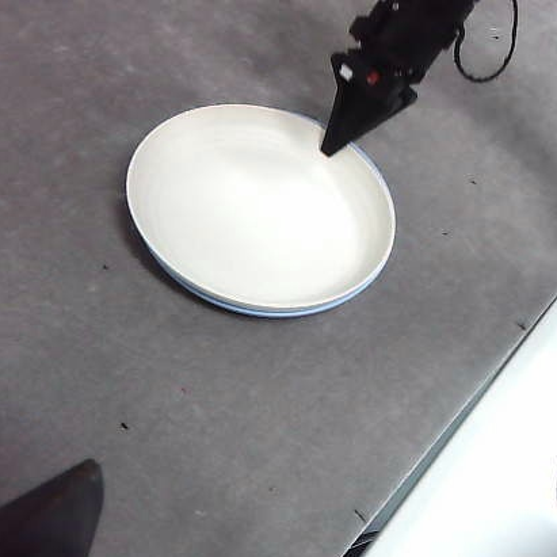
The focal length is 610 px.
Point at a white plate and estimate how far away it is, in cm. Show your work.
Location: (252, 203)
Edges: (125, 184), (395, 238)
Size in pixels = sqrt((395 - 125)^2 + (238 - 184)^2) = 275 px
True size: about 20.6 cm
Depth = focal length * true size / size in pixels = 610 * 20.6 / 275 = 45.7 cm
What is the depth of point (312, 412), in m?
0.421
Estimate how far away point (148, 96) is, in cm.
53.9
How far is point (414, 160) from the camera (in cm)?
58.6
